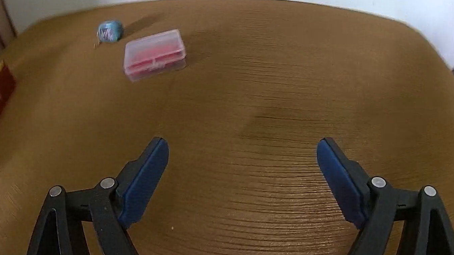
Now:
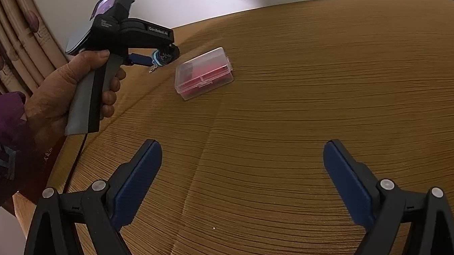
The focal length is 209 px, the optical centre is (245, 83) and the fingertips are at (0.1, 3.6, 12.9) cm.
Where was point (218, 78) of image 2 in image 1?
[171, 62]
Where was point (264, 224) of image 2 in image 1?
[226, 223]
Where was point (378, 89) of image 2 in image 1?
[335, 95]
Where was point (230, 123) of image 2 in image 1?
[182, 112]
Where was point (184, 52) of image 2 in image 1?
[135, 30]
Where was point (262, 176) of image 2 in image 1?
[220, 172]
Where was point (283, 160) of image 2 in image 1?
[242, 158]
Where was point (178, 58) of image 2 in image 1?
[127, 35]
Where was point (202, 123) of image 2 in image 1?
[152, 109]
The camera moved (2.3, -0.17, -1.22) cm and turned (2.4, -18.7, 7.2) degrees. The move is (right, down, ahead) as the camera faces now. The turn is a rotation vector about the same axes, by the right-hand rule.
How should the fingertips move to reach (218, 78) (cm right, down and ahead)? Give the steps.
In image 1: (171, 62)
Lens distortion: too large to triangulate
Depth ≈ 24.8 cm
Right of the camera = (x - centre x) × depth / focal length = (218 - 245) × 24.8 / 209 = -3.2 cm
Down from the camera = (y - centre y) × depth / focal length = (78 - 83) × 24.8 / 209 = -0.6 cm
From the fingertips = (right, down, depth) - fingertips = (-3.2, -0.6, 24.8) - (0.1, 3.6, 12.9) = (-3.3, -4.2, 11.9) cm
Is that point where the fingertips would close? no
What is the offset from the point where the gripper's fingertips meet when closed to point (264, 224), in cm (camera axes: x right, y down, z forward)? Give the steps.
In image 1: (226, 223)
Lens distortion: large, but it has little effect on this depth
Corrected for the turn = (226, 223) rotated by (-2.4, 18.7, -7.2) degrees = (315, 239)
Shift in x = 315 - 264 = 51 px
Pixels from centre = 315 - 245 = 70 px
Depth = (focal length × move right - pixels from centre × move ahead) / shift = (209 × 2.3 - 70 × (-1.22)) / 51 = (480.7 - (-85.4)) / 51 = 566.1 / 51 = 11.1 cm
Right of the camera ≈ 1.2 cm
Down from the camera ≈ 9.0 cm
From the fingertips = (right, down, depth) - fingertips = (1.2, 9.0, 11.1) - (0.1, 3.6, 12.9) = (1.1, 5.4, -1.8) cm
Is that point where the fingertips would close? no
